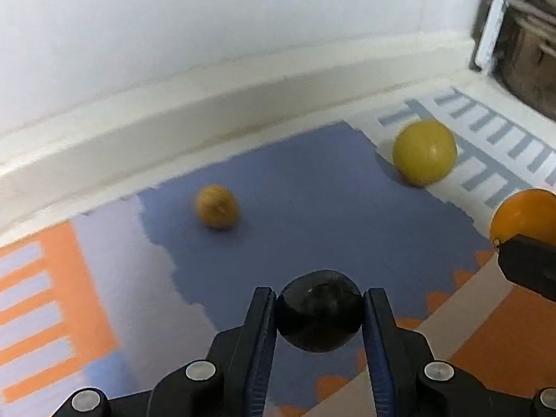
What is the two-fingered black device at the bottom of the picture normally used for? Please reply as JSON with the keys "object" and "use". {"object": "gripper", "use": "grasping and holding objects"}
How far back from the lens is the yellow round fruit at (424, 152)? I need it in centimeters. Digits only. 26.7
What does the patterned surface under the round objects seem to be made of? It seems to be made of printed fabric or a similar flat sheet material.
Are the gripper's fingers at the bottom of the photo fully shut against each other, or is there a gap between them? There's a gap between them
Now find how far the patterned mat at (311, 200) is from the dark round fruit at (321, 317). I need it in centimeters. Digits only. 16.3
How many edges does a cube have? Twelve edges
